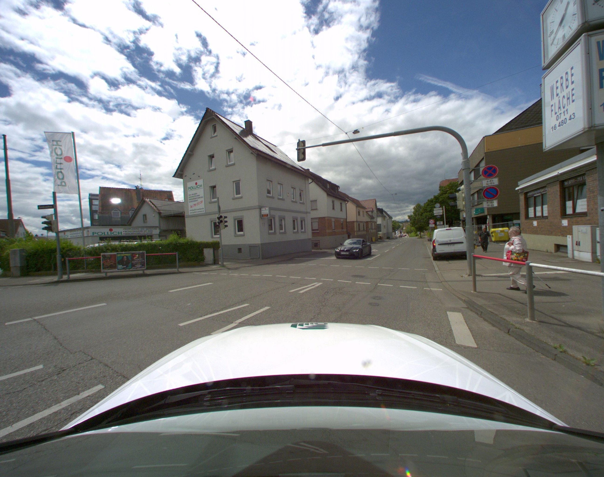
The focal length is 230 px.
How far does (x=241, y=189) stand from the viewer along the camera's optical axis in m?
18.6

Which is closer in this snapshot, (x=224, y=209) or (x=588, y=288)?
(x=588, y=288)

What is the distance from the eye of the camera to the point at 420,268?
409 inches

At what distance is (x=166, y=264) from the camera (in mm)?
13473

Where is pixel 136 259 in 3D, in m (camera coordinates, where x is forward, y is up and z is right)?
(11.58, -1.12, -8.69)

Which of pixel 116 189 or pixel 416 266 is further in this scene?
pixel 116 189

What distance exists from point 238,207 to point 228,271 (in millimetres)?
8178

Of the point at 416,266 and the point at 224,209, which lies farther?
the point at 224,209

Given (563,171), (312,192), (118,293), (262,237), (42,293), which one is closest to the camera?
(118,293)

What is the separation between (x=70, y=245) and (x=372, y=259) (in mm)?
18605

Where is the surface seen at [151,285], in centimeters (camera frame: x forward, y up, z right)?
(841, -179, -574)

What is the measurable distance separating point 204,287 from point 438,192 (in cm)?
4862

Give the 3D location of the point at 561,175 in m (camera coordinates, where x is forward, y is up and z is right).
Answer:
(11.06, 2.96, 12.50)

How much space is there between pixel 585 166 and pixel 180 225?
31201mm

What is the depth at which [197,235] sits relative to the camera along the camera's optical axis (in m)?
20.9

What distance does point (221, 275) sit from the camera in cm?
1048

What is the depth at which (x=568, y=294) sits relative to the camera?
4.79 metres

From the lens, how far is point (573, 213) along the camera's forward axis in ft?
34.8

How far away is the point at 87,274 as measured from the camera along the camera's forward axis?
1222 centimetres

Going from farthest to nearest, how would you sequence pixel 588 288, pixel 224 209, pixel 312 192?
pixel 312 192 → pixel 224 209 → pixel 588 288

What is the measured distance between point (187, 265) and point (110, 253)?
3783mm

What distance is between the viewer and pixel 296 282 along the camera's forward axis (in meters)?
7.74

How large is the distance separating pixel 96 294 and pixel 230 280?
4.08 meters
